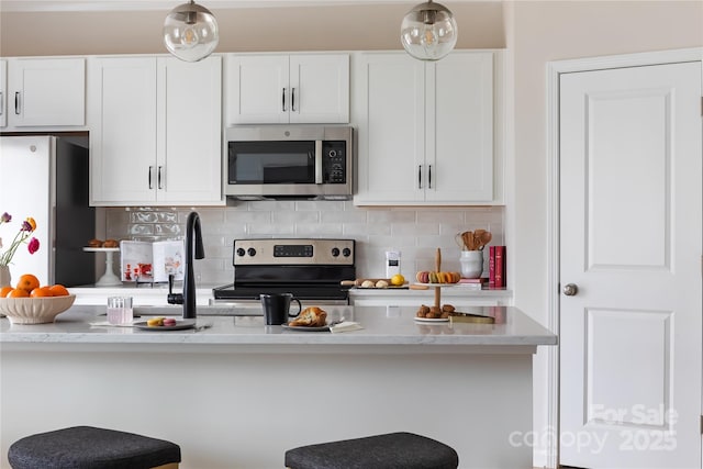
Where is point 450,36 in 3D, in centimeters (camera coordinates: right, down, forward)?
(33, -66, 235)

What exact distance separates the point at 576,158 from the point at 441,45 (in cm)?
153

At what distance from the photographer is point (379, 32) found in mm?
4418

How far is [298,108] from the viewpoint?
13.4ft

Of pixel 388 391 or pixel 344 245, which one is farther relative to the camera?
pixel 344 245

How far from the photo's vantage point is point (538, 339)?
1969mm

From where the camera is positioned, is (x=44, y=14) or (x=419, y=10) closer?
(x=419, y=10)

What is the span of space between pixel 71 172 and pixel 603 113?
298 cm

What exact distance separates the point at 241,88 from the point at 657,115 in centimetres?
225

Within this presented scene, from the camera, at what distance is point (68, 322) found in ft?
7.75

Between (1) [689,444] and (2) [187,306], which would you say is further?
(1) [689,444]

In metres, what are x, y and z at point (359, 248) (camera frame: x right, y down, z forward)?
(0.05, 0.09, 4.43)

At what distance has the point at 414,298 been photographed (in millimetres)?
3889

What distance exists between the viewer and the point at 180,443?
2.27 m

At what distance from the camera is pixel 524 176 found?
3.70 metres

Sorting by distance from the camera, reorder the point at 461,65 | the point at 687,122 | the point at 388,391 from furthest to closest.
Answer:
the point at 461,65, the point at 687,122, the point at 388,391

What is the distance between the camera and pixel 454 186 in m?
4.01

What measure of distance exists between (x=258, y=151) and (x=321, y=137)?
1.21 feet

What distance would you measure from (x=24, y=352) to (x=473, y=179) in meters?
2.53

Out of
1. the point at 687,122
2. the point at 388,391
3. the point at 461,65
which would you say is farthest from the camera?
the point at 461,65

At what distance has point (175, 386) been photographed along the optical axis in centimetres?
227

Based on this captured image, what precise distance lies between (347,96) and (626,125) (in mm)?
1515

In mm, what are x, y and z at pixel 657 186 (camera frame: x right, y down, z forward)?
(1483, -234, 3428)
